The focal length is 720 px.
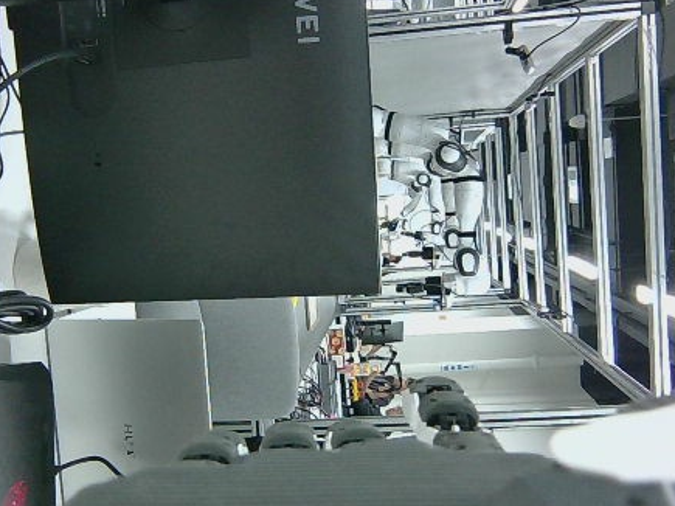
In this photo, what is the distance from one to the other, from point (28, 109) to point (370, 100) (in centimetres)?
33.0

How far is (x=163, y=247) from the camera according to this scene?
69.5 cm

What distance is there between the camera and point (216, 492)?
0.342 feet

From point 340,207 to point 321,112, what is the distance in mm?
88

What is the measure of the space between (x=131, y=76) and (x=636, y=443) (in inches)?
25.04

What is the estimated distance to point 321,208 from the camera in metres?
0.672

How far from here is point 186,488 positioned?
4.18 inches

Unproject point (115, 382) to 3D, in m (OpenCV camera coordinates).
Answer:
(-0.250, 0.146, 0.799)

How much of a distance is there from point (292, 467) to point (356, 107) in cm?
56.5

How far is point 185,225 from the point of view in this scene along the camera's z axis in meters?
0.688

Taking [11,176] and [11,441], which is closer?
[11,441]

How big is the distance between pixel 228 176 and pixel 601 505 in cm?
61.4

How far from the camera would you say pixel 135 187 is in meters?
0.685

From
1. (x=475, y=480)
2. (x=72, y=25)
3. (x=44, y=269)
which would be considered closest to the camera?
(x=475, y=480)

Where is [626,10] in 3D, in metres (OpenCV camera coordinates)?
(0.760, -0.640, 1.938)

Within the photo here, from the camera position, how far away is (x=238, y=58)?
0.649 metres

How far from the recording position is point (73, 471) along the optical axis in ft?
2.588

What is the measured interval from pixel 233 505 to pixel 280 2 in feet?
1.951

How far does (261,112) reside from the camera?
2.158 feet

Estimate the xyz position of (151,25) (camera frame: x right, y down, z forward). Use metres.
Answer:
(-0.170, -0.207, 0.654)

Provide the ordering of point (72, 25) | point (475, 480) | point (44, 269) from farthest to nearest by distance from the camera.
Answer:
point (44, 269) → point (72, 25) → point (475, 480)

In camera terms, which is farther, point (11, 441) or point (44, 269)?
point (44, 269)

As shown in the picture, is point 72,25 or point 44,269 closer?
point 72,25
